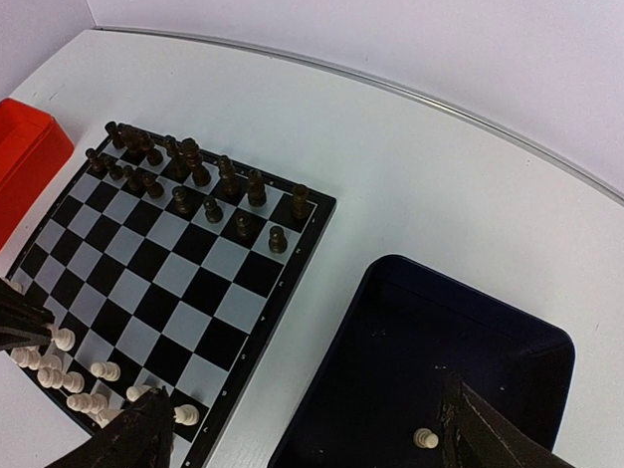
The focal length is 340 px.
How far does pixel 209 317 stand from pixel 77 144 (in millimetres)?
309

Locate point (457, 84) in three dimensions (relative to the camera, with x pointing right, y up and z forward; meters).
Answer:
(0.195, 0.200, 0.401)

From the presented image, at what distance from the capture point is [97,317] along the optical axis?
249mm

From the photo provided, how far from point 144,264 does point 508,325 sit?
1.012ft

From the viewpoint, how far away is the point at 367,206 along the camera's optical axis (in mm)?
324

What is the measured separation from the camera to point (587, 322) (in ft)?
0.881

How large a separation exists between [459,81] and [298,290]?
1.127ft

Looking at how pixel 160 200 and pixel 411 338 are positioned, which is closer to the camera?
pixel 411 338

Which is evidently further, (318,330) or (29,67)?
(29,67)

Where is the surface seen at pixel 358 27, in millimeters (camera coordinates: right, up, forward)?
(63, 274, 396)

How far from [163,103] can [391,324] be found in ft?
1.231

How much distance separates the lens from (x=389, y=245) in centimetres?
30.5

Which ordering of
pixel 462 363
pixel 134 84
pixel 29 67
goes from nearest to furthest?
pixel 462 363 → pixel 134 84 → pixel 29 67

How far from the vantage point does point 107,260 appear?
27.3 centimetres

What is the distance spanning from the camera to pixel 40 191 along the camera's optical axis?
12.81 inches

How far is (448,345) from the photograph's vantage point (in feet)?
0.857

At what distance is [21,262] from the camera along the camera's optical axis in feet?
0.881

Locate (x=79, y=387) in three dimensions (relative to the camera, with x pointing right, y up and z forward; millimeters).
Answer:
(-188, -125, 214)

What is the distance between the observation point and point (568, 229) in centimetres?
32.0

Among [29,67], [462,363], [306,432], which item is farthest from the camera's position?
[29,67]

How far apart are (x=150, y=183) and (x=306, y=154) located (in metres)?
0.160

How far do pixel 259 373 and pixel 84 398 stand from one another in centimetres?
13.8

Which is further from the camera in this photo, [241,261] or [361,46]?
[361,46]
